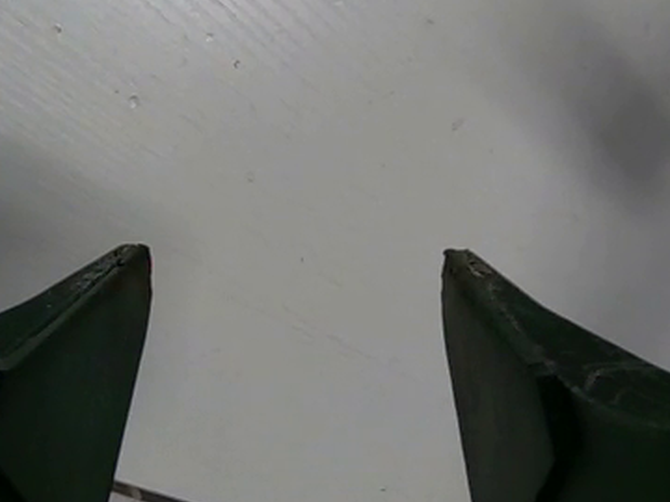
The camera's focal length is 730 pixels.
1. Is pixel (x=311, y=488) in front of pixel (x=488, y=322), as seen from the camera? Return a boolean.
false
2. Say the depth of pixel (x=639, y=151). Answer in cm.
39.0 cm
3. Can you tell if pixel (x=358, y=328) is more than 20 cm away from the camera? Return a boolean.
true
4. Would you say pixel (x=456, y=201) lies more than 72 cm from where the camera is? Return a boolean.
false
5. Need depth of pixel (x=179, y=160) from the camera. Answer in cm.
26.4 cm
